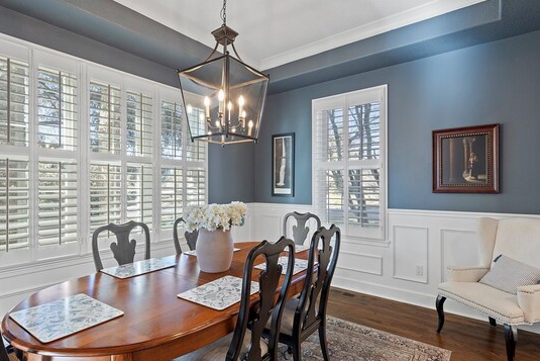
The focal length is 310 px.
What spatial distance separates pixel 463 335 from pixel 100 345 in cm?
308

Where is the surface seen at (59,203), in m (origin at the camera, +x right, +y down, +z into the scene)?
(-1.90, 0.21, 2.71)

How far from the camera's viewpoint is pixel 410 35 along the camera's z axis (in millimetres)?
3289

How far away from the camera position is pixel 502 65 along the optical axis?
3.26 metres

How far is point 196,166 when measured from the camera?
413cm

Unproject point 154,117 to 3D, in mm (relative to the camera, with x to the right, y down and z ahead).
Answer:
(-1356, -733, 3596)

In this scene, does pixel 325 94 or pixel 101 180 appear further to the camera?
pixel 325 94

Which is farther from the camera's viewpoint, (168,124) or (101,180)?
(168,124)

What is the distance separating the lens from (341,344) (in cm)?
267

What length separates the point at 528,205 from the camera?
10.2 ft

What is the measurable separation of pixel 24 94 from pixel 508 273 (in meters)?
4.35

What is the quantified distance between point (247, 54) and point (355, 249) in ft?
9.61

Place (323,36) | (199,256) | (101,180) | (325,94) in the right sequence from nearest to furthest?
1. (199,256)
2. (101,180)
3. (323,36)
4. (325,94)

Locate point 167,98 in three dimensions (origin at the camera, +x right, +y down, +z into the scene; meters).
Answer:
(-1.26, -0.99, 3.73)

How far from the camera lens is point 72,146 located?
2826mm

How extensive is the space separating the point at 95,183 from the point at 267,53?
8.76 feet

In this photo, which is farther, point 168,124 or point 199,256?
point 168,124

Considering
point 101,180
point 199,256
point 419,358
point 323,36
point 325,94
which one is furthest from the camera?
point 325,94

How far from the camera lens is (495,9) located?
9.38 ft

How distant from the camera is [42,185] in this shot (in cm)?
261

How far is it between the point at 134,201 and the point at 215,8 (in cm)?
216

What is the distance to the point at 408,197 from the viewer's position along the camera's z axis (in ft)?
12.4

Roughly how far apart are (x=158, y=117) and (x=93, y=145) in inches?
34.2
